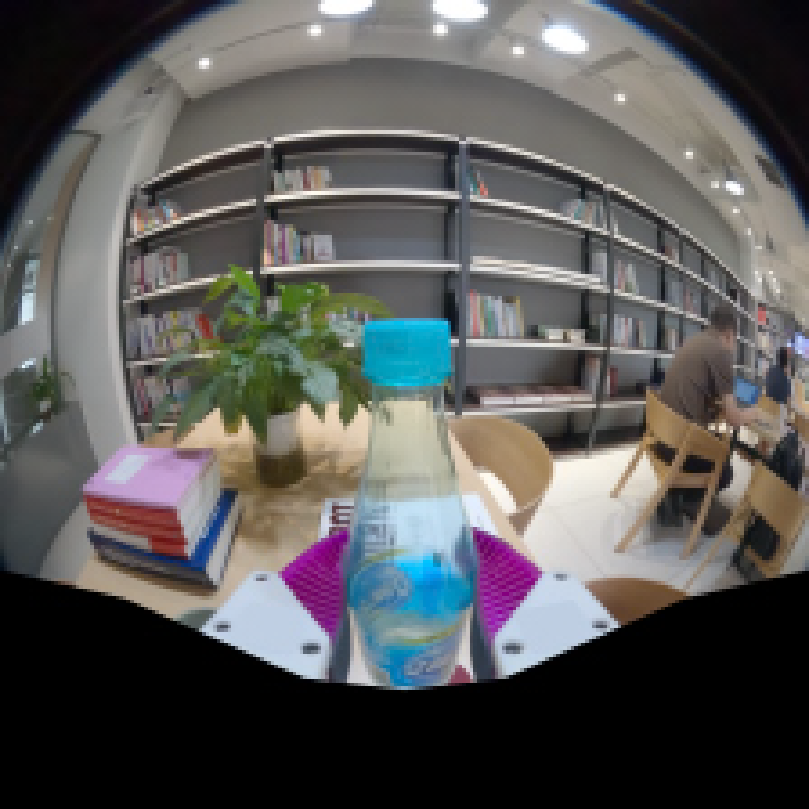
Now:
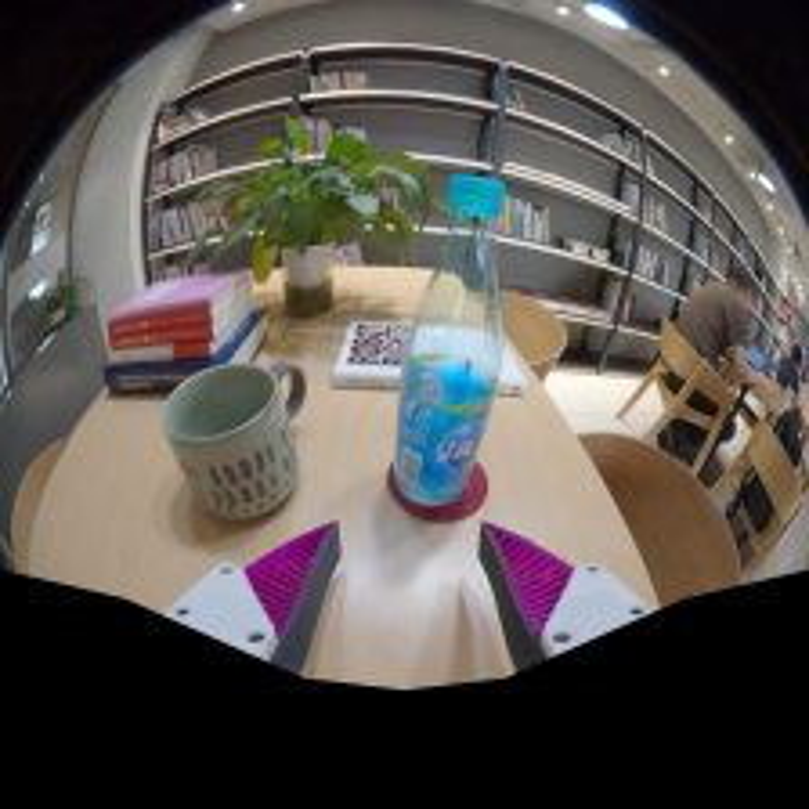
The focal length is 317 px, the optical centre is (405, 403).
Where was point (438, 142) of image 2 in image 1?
[405, 244]
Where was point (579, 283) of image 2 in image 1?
[558, 368]
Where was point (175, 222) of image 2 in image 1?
[152, 331]
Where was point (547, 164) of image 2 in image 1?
[513, 250]
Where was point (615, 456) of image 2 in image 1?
[609, 597]
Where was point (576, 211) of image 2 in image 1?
[546, 295]
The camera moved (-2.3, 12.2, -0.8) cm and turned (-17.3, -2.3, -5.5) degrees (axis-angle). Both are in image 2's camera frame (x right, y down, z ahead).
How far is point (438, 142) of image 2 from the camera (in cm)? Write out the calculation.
Match in image 1: (405, 244)
Lens distortion: too large to triangulate
Estimated depth ≈ 138.5 cm
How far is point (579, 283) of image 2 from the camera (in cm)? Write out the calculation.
Match in image 1: (558, 368)
Lens distortion: too large to triangulate
Estimated depth ≈ 197.3 cm
